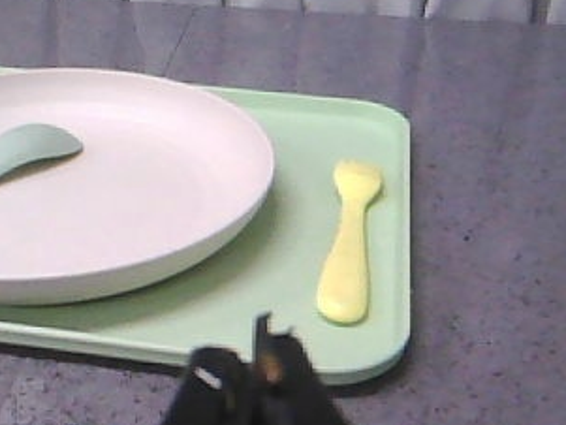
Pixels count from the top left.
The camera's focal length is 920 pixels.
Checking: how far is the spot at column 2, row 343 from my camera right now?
14.8 in or so.
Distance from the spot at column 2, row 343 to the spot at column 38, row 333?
I'd say 1.0 in.
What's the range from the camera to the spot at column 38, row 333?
Close to 14.2 in.
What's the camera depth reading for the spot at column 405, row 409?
14.0 in from the camera.
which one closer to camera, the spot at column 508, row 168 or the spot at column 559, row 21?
The spot at column 508, row 168, I think.
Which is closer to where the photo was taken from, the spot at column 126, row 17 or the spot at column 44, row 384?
The spot at column 44, row 384 is nearer the lens.
